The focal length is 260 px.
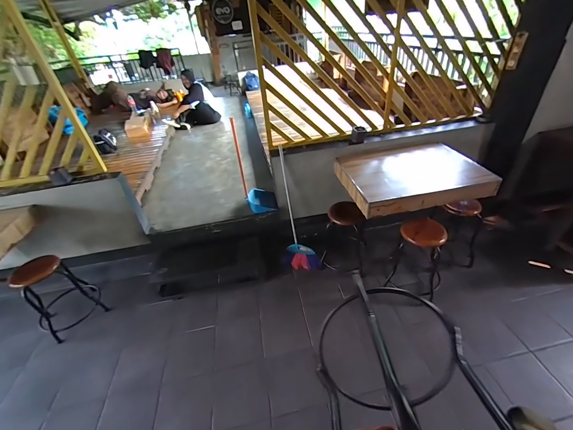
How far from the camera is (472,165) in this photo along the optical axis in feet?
5.381

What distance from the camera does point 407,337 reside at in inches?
64.15

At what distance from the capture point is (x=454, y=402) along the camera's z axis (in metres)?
1.303

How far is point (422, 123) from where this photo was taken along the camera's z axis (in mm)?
2062

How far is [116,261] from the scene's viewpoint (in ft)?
7.029

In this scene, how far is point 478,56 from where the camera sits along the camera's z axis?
1.910m

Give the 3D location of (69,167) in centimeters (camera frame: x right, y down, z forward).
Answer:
(-149.0, -32.1, 184.7)

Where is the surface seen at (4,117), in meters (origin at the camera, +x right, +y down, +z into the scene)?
(-1.877, -0.646, 1.811)

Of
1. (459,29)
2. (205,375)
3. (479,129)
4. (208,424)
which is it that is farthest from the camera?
(479,129)

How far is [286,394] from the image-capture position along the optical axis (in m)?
1.445

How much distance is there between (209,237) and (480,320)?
1956 mm

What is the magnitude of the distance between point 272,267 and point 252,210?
49.7 centimetres

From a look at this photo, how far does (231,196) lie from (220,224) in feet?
1.016

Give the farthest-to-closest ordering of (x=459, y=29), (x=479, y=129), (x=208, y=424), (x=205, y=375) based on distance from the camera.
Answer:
1. (x=479, y=129)
2. (x=459, y=29)
3. (x=205, y=375)
4. (x=208, y=424)

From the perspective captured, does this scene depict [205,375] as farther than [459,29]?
No

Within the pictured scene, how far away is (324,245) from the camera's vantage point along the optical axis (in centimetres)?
207.0

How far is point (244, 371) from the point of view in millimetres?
1574

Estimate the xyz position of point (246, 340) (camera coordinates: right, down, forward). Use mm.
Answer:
(-263, 825, 1726)

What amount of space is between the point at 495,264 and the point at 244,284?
208.5 centimetres

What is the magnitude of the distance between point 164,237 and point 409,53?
2140mm

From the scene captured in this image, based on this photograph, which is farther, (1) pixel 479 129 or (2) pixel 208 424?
(1) pixel 479 129

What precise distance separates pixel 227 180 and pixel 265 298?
3.906 feet

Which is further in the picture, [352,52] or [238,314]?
[238,314]
